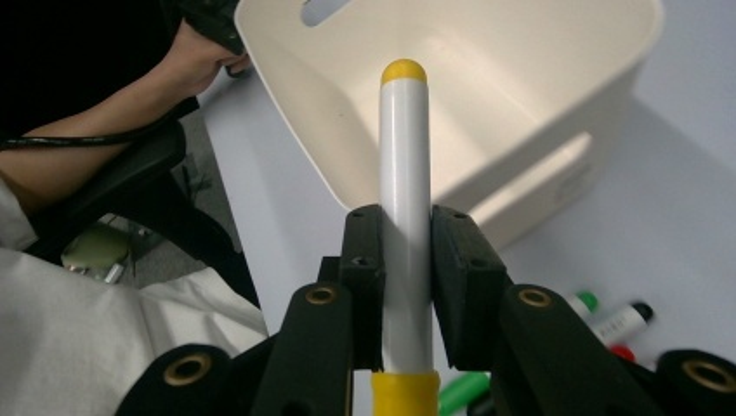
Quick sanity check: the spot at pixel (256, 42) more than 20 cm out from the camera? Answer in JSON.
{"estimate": true}
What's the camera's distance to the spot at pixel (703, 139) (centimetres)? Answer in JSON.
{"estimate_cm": 27.4}
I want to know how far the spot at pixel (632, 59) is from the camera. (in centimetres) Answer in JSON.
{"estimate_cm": 17.0}
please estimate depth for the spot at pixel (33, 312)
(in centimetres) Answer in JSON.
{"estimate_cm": 38.0}
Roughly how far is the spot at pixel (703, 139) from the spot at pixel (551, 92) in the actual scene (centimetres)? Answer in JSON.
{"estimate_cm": 11.1}
